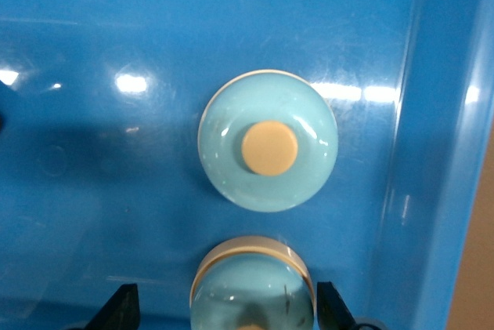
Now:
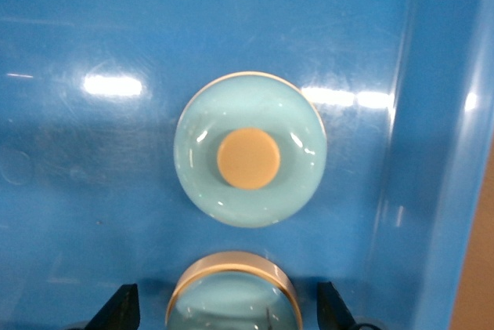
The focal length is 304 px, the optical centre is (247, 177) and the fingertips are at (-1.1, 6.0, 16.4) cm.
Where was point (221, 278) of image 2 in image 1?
[241, 259]
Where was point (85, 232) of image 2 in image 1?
[114, 219]
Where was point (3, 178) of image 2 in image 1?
[41, 170]
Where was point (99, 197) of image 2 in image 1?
[126, 186]
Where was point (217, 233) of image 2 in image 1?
[236, 219]
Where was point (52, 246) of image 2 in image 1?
[83, 233]
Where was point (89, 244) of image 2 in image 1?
[117, 230]
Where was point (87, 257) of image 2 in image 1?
[115, 242]
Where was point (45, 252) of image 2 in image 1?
[77, 239]
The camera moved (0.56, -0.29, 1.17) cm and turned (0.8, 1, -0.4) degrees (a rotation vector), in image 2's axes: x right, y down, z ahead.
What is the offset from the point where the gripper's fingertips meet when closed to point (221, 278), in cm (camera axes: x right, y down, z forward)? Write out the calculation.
Match in image 1: (241, 259)
Lens distortion: small
Without the rotation = (241, 259) rotated by (-0.8, -1, 0.4) degrees = (235, 264)
Disparity in x = 235 - 221 = 14 px
Pixels from centre = 235 - 247 = -12 px
Depth = (focal length · move right - pixels from centre · move ahead) / disparity = (304 · 0.56 - (-12) · 1.17) / 14 = (170.24 - (-14.04)) / 14 = 184.28 / 14 = 13.2 cm
Right of the camera = (x - centre x) · depth / focal length = (221 - 247) · 13.2 / 304 = -1.1 cm
Down from the camera = (y - centre y) · depth / focal length = (278 - 177) · 13.2 / 304 = 4.4 cm
From the fingertips = (right, down, depth) - fingertips = (-1.1, 4.4, 13.2) - (-1.1, 6.0, 16.4) = (0.0, -1.6, -3.2) cm
Between the fingers? no
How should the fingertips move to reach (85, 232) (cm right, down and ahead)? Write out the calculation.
Match in image 1: (114, 219)
Lens distortion: small
Without the rotation = (114, 219) rotated by (-0.8, -1, 0.4) degrees = (107, 223)
Disparity in x = 107 - 85 = 22 px
Pixels from centre = 107 - 247 = -140 px
Depth = (focal length · move right - pixels from centre · move ahead) / disparity = (304 · 0.56 - (-140) · 1.17) / 22 = (170.24 - (-163.8)) / 22 = 334.04 / 22 = 15.2 cm
Right of the camera = (x - centre x) · depth / focal length = (85 - 247) · 15.2 / 304 = -8.1 cm
Down from the camera = (y - centre y) · depth / focal length = (232 - 177) · 15.2 / 304 = 2.8 cm
From the fingertips = (right, down, depth) - fingertips = (-8.1, 2.8, 15.2) - (-1.1, 6.0, 16.4) = (-7.0, -3.2, -1.2) cm
Between the fingers? no
